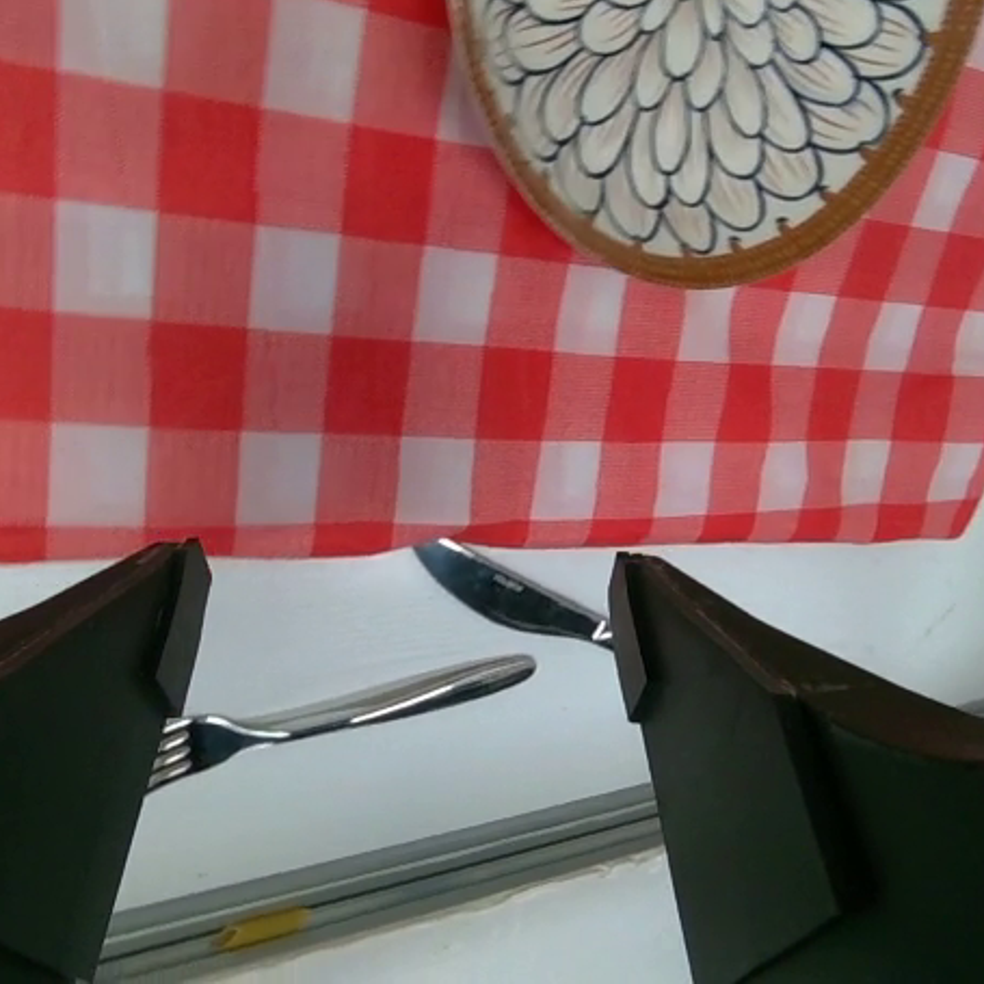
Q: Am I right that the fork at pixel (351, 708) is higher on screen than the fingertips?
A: No.
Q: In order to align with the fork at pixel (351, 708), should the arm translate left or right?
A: Left.
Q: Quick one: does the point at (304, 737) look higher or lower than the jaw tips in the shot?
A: Lower.
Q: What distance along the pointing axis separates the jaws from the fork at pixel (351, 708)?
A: 64 mm.
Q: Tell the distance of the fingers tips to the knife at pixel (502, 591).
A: 209 mm.
